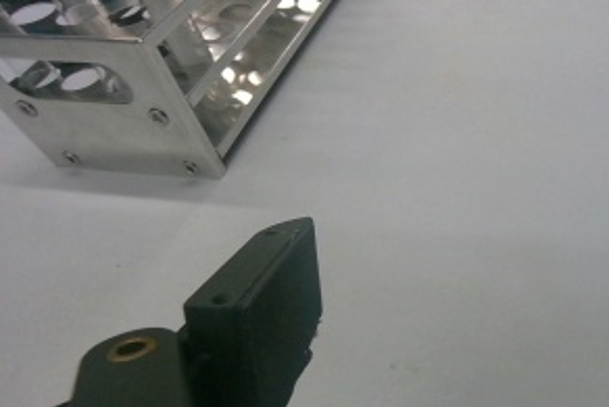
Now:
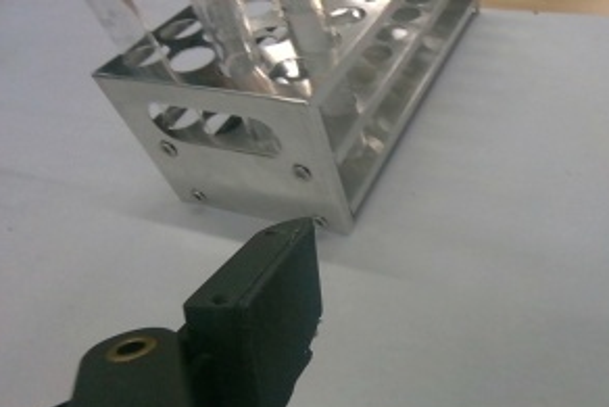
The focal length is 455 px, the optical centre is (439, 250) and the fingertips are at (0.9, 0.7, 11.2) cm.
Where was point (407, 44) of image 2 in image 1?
[267, 1]
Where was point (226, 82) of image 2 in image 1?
[64, 29]
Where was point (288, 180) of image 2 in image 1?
[149, 127]
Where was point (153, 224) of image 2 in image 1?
[29, 190]
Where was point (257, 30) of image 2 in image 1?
out of view
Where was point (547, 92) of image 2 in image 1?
[416, 43]
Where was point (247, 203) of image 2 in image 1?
[118, 159]
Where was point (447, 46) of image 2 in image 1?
[321, 8]
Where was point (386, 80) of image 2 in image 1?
[243, 31]
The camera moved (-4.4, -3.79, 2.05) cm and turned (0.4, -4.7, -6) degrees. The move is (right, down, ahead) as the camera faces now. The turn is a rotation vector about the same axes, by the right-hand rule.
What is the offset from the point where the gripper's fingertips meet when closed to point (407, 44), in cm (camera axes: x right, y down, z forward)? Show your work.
Same point in image 1: (267, 1)
Lens distortion: small
Corrected for the turn = (267, 1) rotated by (-0.4, 4.7, 6) degrees = (335, -3)
Parallax in x = 335 - 407 = -72 px
Pixels from centre = 335 - 439 = -104 px
Depth = (focal length * move right - pixels from centre * move ahead) / parallax = (455 * (-4.4) - (-104) * 2.05) / (-72) = (-2002 - (-213.2)) / (-72) = -1788.8 / (-72) = 24.8 cm
Right of the camera = (x - centre x) * depth / focal length = (407 - 439) * 24.8 / 455 = -1.7 cm
Down from the camera = (y - centre y) * depth / focal length = (44 - 250) * 24.8 / 455 = -11.2 cm
Offset = (right, down, depth) - fingertips = (-1.7, -11.2, 24.8) - (0.9, 0.7, 11.2) = (-2.6, -11.9, 13.6) cm
Between the fingers? no
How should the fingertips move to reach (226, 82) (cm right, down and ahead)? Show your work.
Same point in image 1: (64, 29)
Lens distortion: small
Corrected for the turn = (64, 29) rotated by (-0.4, 4.7, 6) degrees = (147, 12)
Parallax in x = 147 - 226 = -79 px
Pixels from centre = 147 - 439 = -292 px
Depth = (focal length * move right - pixels from centre * move ahead) / parallax = (455 * (-4.4) - (-292) * 2.05) / (-79) = (-2002 - (-598.6)) / (-79) = -1403.4 / (-79) = 17.8 cm
Right of the camera = (x - centre x) * depth / focal length = (226 - 439) * 17.8 / 455 = -8.3 cm
Down from the camera = (y - centre y) * depth / focal length = (82 - 250) * 17.8 / 455 = -6.6 cm
Offset = (right, down, depth) - fingertips = (-8.3, -6.6, 17.8) - (0.9, 0.7, 11.2) = (-9.2, -7.3, 6.6) cm
Between the fingers? no
